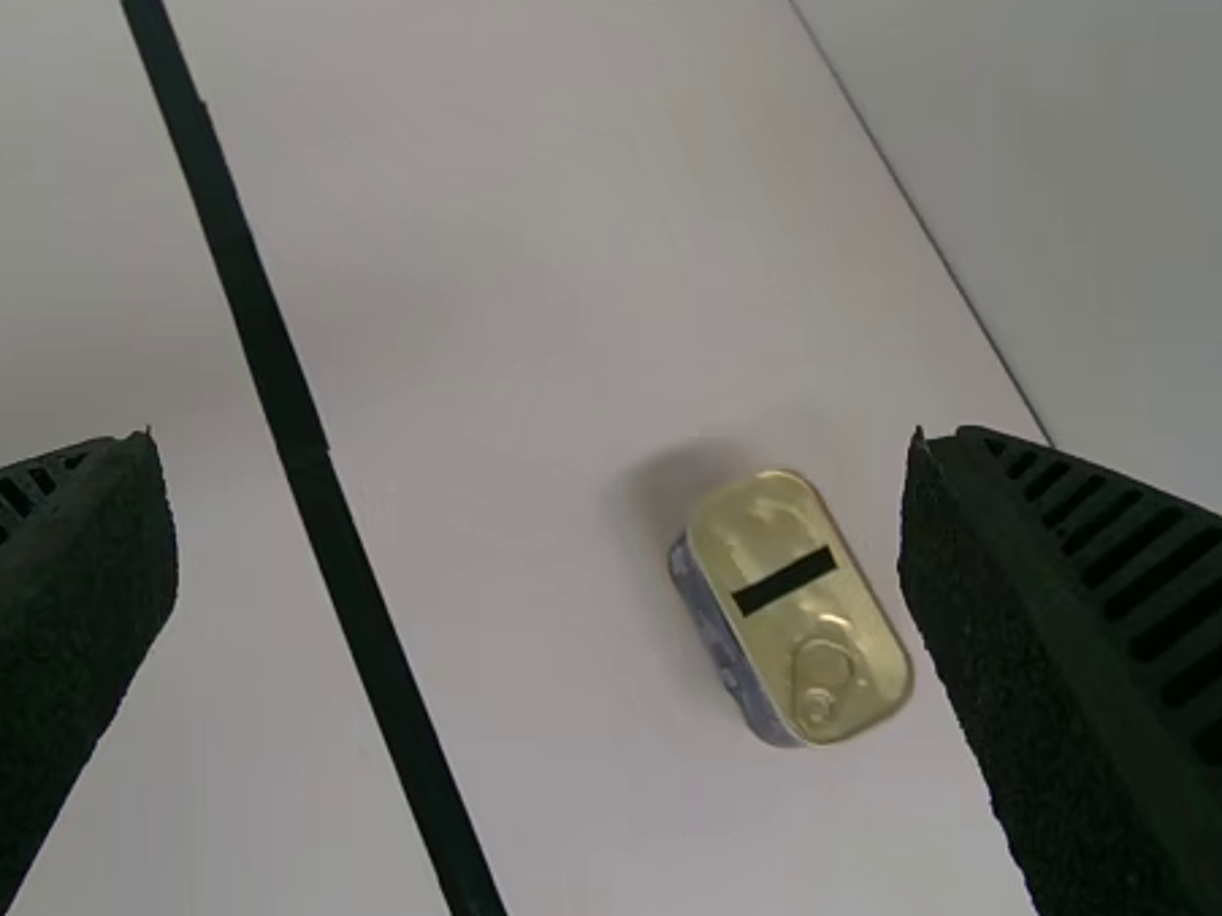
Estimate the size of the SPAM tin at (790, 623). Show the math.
Real span ≈ 10.1 cm
Edge pixels: (715, 487), (853, 736)
Span in pixels = √((853 − 715)² + (736 − 487)²) = 285 px
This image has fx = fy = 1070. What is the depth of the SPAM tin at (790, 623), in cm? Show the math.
Distance from the camera = focal length × real span ÷ span in pixels = 1070 × 10.1 ÷ 285 = 37.9 cm
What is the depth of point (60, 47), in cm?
47.8
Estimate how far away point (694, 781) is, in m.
0.406
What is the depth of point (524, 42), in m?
0.526
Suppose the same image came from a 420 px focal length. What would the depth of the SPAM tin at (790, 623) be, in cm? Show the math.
Distance from the camera = focal length × real span ÷ span in pixels = 420 × 10.1 ÷ 285 = 14.9 cm
